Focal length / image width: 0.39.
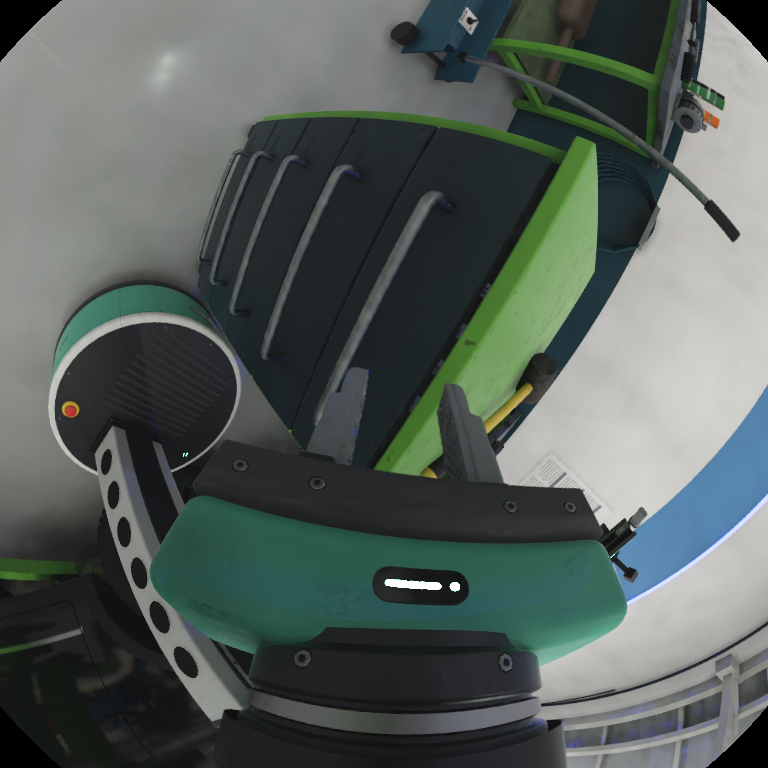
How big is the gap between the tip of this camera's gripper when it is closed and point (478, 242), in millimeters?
156

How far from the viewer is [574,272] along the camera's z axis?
34.6 centimetres

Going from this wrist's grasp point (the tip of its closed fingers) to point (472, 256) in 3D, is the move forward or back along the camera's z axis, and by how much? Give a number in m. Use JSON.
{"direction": "forward", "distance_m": 0.069}

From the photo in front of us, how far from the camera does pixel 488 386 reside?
371 mm

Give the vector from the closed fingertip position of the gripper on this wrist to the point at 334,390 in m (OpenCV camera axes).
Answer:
(-0.060, 0.002, 0.134)

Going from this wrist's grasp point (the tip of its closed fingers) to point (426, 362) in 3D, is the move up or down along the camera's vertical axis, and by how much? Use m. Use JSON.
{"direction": "up", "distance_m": 0.024}

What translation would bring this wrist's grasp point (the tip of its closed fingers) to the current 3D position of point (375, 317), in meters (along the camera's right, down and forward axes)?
(-0.019, -0.072, 0.139)

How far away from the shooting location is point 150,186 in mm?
475

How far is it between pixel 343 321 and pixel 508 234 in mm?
196

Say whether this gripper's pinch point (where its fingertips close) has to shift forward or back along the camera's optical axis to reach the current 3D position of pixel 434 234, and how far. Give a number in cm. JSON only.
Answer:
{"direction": "forward", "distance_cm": 8.8}

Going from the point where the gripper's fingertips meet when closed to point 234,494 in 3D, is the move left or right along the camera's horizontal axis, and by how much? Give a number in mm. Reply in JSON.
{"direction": "left", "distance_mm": 45}

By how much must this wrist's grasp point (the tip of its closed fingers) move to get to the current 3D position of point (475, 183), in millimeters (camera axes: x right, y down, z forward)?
(71, -183, 56)

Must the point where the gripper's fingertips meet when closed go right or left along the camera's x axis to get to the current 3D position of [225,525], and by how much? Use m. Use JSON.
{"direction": "left", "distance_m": 0.044}

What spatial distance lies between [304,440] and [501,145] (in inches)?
16.25

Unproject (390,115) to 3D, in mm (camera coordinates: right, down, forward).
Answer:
(8, -344, 280)

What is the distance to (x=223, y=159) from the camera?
1.851ft

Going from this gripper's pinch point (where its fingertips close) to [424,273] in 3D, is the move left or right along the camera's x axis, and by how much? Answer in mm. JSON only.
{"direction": "right", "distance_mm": 26}

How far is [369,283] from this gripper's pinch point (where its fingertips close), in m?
0.18

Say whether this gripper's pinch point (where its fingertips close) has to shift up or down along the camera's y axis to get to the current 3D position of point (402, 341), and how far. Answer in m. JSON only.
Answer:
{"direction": "up", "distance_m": 0.045}

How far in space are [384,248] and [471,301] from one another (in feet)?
0.36
